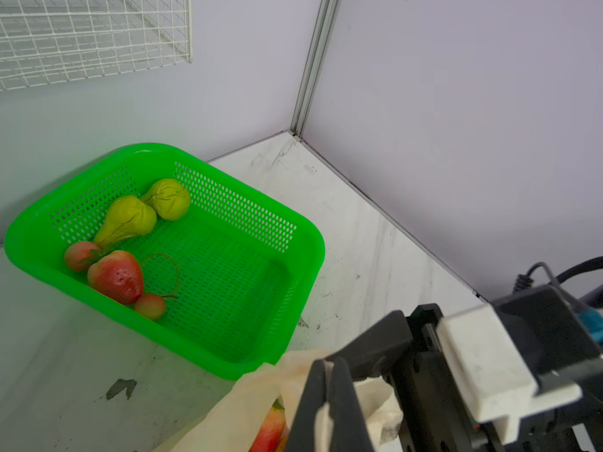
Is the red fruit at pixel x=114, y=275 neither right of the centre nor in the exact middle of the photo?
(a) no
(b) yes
b
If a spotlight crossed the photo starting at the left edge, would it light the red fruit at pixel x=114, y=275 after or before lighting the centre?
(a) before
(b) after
a
